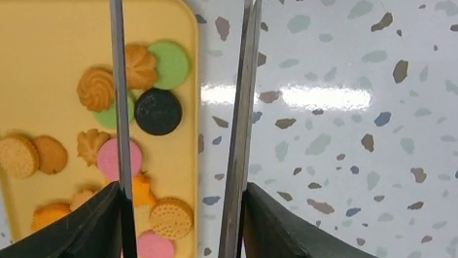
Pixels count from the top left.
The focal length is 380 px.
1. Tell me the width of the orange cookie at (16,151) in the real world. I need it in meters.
0.047 meters
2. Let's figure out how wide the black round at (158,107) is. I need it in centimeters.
4.5 centimeters
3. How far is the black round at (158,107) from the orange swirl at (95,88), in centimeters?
6.0 centimeters
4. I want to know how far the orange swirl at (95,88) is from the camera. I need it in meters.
0.353 meters
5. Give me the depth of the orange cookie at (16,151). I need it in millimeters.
394 millimeters
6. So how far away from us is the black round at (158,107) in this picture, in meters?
0.361 meters
